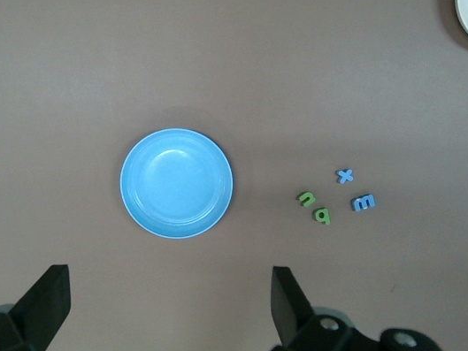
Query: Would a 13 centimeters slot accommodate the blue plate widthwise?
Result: no
